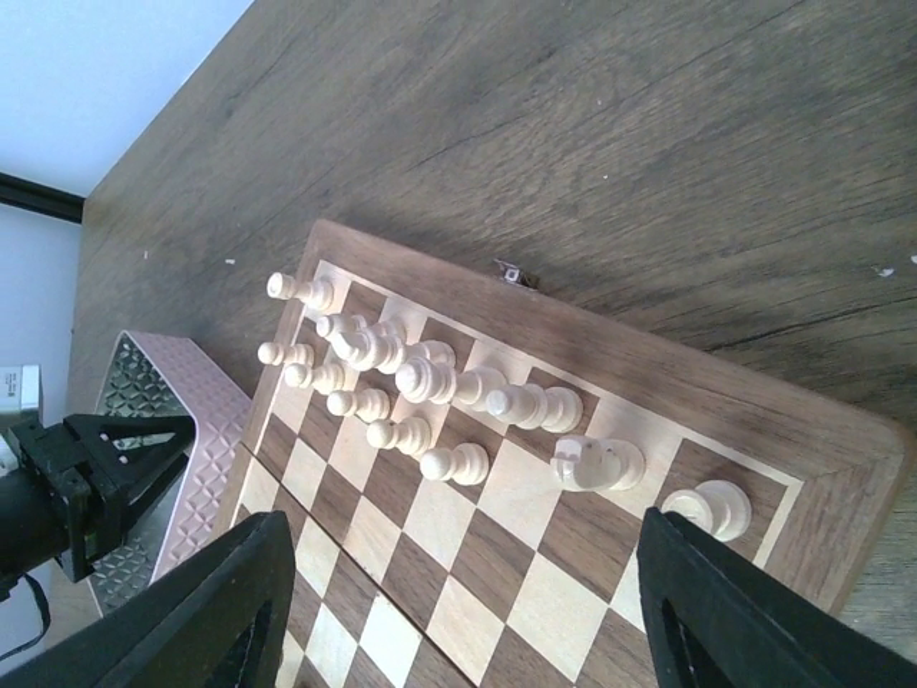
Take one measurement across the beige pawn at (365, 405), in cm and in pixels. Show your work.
Actual size: about 2.9 cm
Edges: (327, 405), (390, 405)
Size in pixels = 390 - 327 = 63 px
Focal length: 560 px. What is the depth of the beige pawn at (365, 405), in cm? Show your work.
Distance = focal length * actual size / size in pixels = 560 * 2.9 / 63 = 25.8 cm
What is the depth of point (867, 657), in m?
0.052
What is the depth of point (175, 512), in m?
0.335
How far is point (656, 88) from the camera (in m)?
0.223
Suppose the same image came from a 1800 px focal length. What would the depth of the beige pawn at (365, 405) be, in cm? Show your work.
Distance = focal length * actual size / size in pixels = 1800 * 2.9 / 63 = 82.9 cm
